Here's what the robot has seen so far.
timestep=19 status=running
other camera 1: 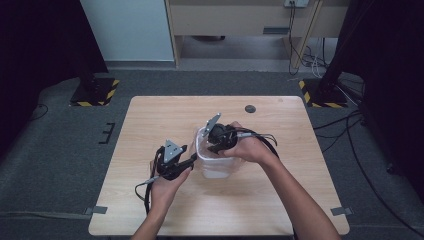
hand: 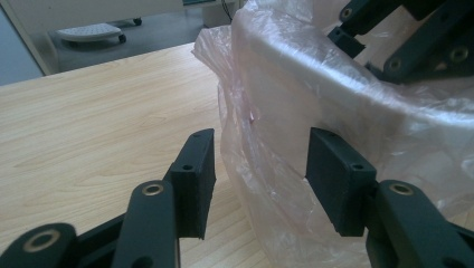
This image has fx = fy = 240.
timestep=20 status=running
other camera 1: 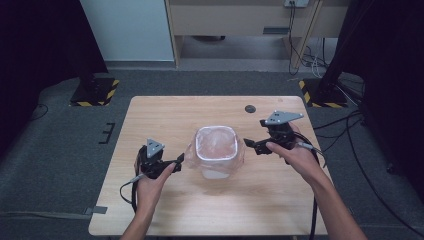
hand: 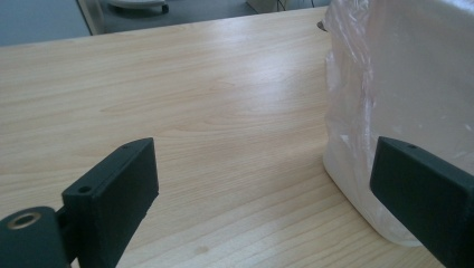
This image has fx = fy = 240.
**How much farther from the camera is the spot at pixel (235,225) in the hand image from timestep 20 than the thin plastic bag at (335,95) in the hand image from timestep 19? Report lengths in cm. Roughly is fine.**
10 cm

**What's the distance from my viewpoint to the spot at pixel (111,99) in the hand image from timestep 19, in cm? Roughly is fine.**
approximately 33 cm

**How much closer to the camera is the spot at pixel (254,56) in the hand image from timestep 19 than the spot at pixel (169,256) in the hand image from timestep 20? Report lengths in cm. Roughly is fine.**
7 cm

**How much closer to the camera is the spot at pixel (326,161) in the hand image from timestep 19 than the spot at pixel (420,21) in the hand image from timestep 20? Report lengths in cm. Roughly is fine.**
3 cm

